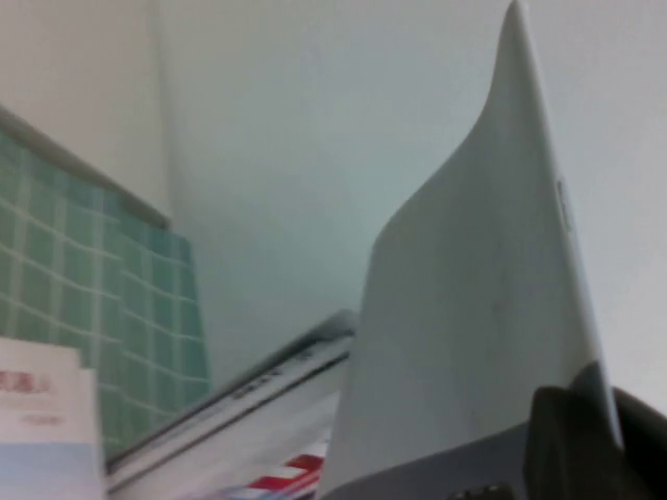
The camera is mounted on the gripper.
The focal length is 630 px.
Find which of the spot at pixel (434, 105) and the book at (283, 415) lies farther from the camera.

spot at pixel (434, 105)

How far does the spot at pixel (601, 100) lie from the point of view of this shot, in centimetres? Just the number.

53.7

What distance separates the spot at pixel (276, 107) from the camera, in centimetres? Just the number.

69.3

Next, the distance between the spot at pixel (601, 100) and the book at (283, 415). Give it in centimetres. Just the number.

38.9

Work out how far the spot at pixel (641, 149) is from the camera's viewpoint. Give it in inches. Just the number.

20.4

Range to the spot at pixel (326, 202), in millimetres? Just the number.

635

